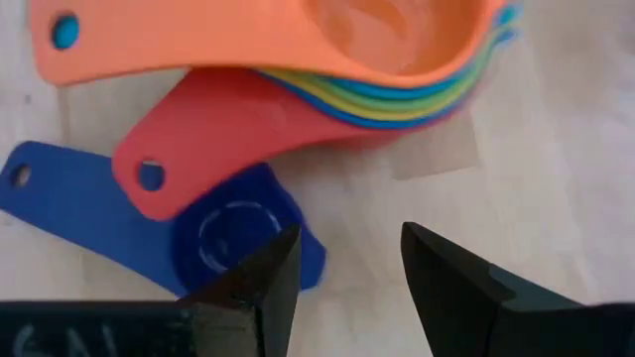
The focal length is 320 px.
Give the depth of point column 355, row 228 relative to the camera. 5.7in.
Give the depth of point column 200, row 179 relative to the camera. 3.9in.
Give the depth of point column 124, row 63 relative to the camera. 3.2in.
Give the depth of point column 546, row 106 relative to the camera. 6.6in.
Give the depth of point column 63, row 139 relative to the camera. 5.3in.
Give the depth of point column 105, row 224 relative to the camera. 5.0in.
